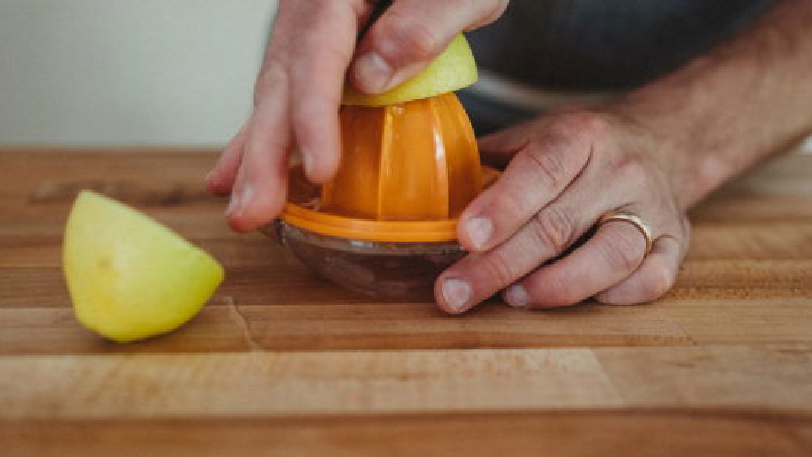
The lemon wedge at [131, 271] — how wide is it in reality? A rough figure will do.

About 61 mm

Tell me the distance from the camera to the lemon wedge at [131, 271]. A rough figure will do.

About 421 mm

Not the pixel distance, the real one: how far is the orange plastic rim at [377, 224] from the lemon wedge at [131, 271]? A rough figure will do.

About 101 mm

